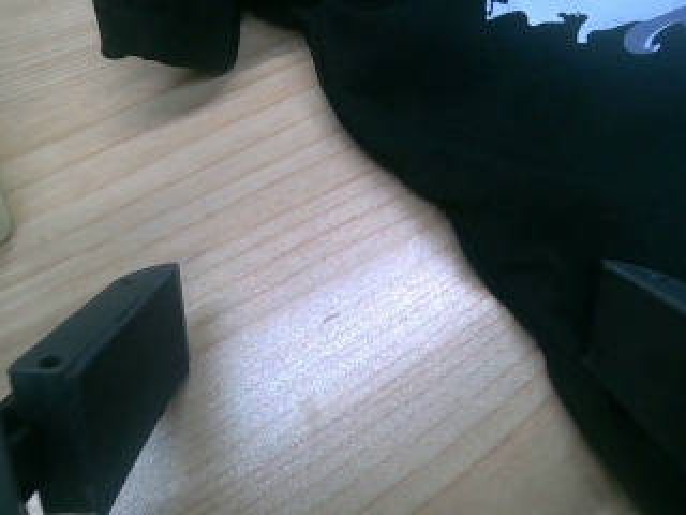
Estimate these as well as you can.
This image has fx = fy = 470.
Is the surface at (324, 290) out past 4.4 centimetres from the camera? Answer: Yes
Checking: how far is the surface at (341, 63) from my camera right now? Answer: 12.0 centimetres
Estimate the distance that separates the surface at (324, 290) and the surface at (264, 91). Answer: 6.4 centimetres
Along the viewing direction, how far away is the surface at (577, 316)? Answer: 9.1 centimetres
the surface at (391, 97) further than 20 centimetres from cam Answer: No
